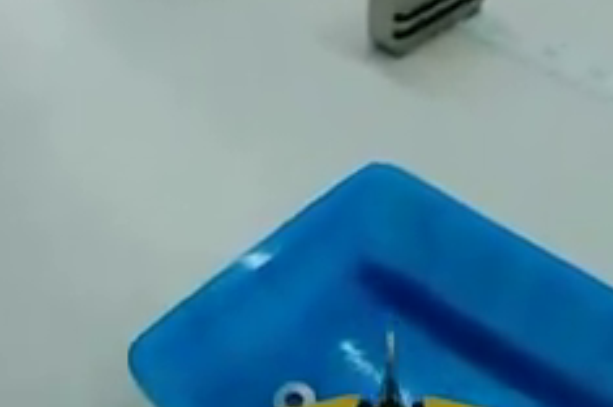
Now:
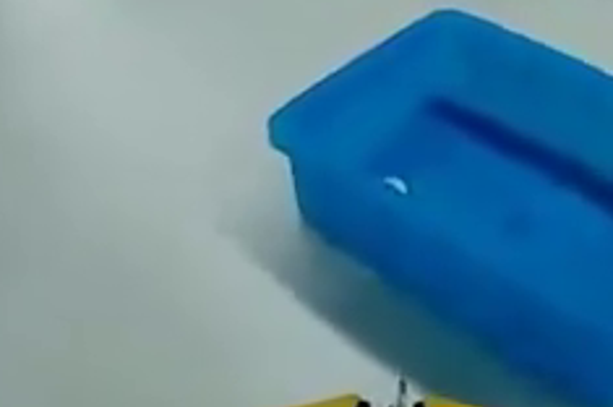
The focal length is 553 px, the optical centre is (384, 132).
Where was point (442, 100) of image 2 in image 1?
[369, 266]
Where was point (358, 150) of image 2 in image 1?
[264, 342]
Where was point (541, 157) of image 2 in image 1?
[490, 349]
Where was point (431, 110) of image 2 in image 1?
[355, 280]
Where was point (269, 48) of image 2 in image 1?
[185, 170]
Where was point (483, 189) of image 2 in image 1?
hidden
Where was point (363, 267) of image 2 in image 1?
out of view
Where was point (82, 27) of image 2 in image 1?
out of view
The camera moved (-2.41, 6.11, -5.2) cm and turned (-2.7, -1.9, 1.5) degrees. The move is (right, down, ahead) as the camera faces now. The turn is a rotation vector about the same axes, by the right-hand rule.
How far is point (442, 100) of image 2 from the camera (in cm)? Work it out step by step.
Same point in image 1: (369, 266)
Lens distortion: small
Corrected for the turn = (369, 266) rotated by (2.7, 1.9, -1.5) degrees = (391, 239)
Shift in y = 239 − 100 = 139 px
Pixels from centre = 239 − 132 = 107 px
Depth = (focal length × move down − pixels from centre × move ahead) ÷ shift = (553 × 6.11 − 107 × (-5.2)) ÷ 139 = (3378.83 − (-556.4)) ÷ 139 = 3935.23 ÷ 139 = 28.3 cm
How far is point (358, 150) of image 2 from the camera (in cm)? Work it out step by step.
Same point in image 1: (264, 342)
Lens distortion: too large to triangulate
Depth by eye ≈ 24.6 cm
